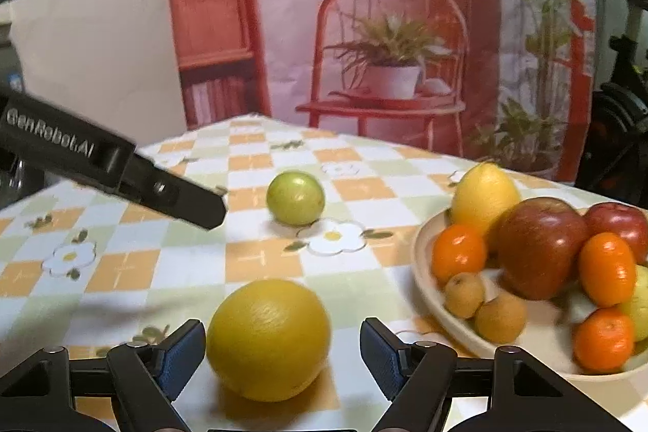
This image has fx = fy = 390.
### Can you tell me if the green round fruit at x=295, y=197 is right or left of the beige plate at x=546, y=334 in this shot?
left

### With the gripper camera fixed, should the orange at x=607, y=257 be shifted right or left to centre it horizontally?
left

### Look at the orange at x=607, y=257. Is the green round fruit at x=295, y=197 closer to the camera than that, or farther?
farther

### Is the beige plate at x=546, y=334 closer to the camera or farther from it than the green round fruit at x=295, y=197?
closer

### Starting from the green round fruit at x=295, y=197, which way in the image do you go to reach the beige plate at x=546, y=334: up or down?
down

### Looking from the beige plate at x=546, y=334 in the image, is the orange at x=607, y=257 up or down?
up

